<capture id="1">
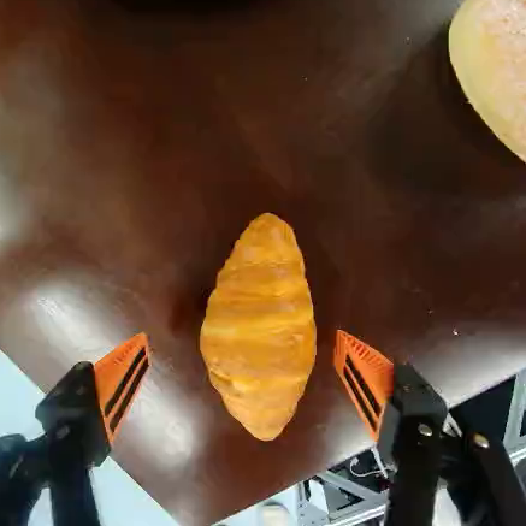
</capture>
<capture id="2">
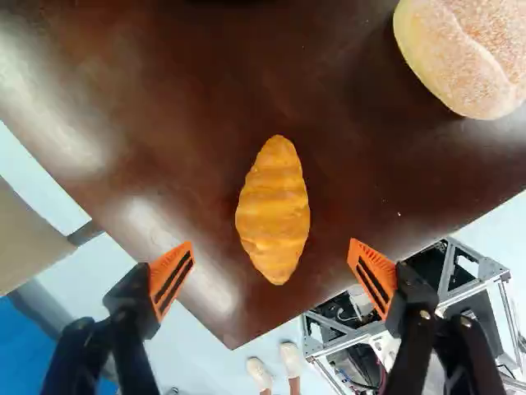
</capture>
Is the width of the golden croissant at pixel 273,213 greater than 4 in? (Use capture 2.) No.
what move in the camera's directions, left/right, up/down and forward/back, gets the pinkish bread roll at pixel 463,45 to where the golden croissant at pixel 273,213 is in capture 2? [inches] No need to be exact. Left: 4 in; down: 4 in; forward: 2 in.
